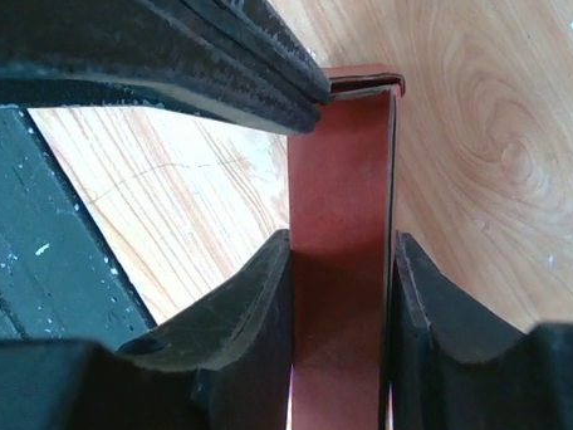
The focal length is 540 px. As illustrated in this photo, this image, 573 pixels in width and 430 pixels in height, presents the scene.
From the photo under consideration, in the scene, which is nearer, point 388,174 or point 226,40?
point 226,40

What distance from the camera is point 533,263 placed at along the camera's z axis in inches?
7.46

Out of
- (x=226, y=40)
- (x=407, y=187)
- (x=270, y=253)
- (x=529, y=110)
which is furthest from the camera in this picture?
(x=407, y=187)

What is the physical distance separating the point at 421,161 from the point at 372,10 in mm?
56

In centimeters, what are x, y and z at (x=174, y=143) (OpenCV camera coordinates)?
(-4.4, -2.9, 22.0)

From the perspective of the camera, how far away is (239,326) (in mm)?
84

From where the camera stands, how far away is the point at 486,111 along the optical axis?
0.18 m

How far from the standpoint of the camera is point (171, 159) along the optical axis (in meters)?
0.22

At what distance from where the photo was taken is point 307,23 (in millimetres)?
190

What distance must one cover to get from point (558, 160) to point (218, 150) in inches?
4.98

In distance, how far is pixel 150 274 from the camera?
0.24m

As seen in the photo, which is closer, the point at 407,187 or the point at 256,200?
the point at 407,187

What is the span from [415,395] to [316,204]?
0.172ft

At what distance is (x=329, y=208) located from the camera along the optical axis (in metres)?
0.12

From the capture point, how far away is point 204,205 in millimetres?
224

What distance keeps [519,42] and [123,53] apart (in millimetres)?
152

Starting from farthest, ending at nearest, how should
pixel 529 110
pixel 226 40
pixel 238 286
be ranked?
pixel 529 110 → pixel 238 286 → pixel 226 40

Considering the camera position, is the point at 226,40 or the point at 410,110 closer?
the point at 226,40

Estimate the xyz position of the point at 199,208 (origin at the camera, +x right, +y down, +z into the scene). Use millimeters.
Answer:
(-35, -3, 225)

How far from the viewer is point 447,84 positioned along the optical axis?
0.594 ft

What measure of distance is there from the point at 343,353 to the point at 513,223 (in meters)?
0.10

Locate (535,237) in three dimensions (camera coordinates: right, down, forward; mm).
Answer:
(90, 8, 186)
